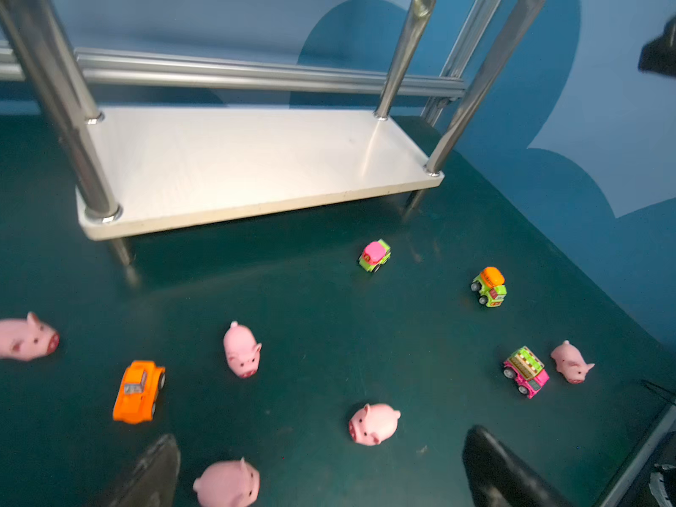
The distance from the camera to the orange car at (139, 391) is 21.0 cm.
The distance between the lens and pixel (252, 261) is 35.4 cm.
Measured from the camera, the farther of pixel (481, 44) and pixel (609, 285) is pixel (481, 44).
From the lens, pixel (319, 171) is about 40.1 cm away.
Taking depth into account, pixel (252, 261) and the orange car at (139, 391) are 17.8 cm apart.
